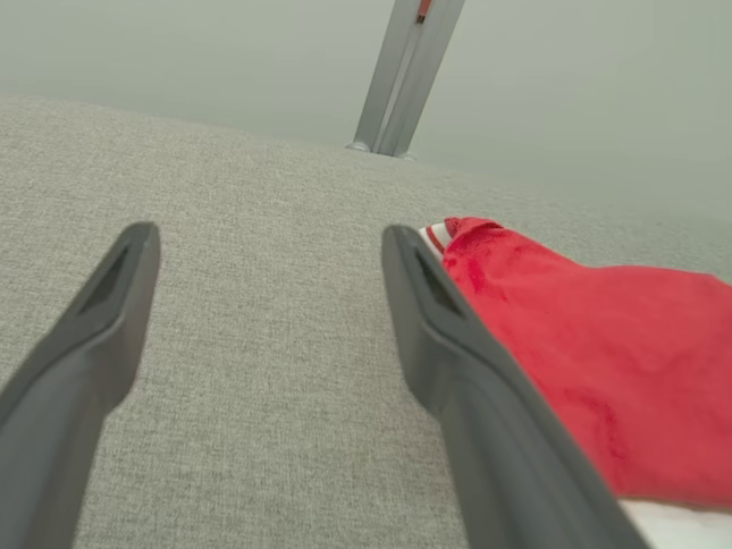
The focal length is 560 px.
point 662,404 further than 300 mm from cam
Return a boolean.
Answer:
false
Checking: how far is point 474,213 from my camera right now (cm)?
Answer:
approx. 40.1 cm
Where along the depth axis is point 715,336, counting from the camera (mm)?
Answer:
approx. 278 mm
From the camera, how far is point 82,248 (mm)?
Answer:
approx. 252 mm
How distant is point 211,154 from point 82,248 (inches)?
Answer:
approx. 5.5 in
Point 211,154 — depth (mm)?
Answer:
approx. 367 mm
